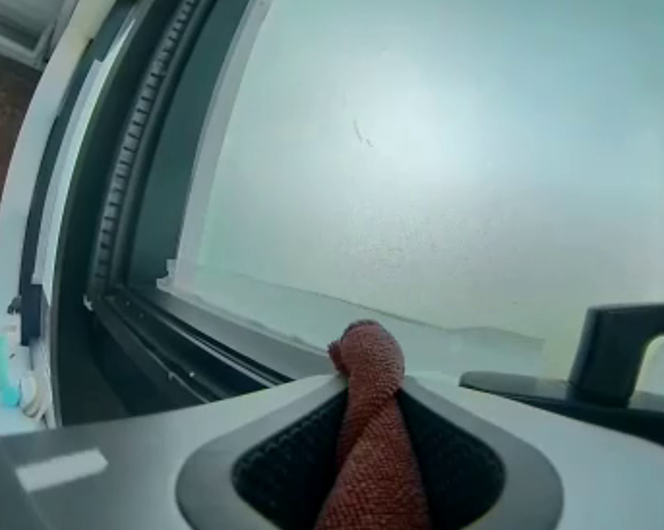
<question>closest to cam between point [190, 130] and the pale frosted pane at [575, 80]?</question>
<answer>The pale frosted pane at [575, 80]</answer>
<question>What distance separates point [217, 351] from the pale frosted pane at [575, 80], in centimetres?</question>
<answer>Around 27.3 centimetres</answer>
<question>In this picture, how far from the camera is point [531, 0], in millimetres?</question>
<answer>Around 127 millimetres</answer>
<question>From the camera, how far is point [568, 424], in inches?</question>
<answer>Around 2.3 inches</answer>
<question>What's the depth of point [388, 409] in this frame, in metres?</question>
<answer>Around 0.093 metres</answer>
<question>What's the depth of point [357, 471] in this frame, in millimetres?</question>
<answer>Around 82 millimetres</answer>
